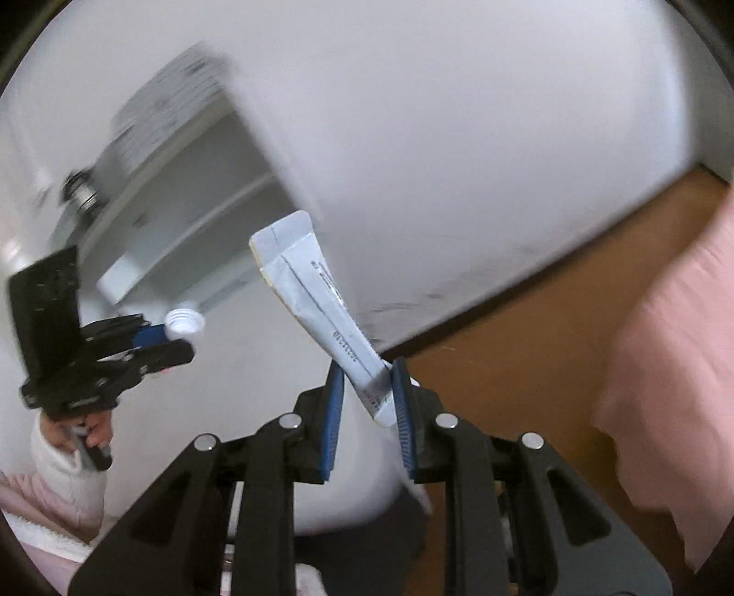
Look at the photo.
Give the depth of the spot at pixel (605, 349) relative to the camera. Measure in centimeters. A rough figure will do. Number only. 69
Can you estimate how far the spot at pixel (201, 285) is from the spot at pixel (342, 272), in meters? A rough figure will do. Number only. 0.39
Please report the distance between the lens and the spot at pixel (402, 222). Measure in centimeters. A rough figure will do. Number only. 75
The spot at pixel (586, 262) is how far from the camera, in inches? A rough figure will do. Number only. 38
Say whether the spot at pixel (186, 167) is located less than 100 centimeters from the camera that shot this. yes
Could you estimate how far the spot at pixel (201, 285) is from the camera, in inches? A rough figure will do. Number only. 24
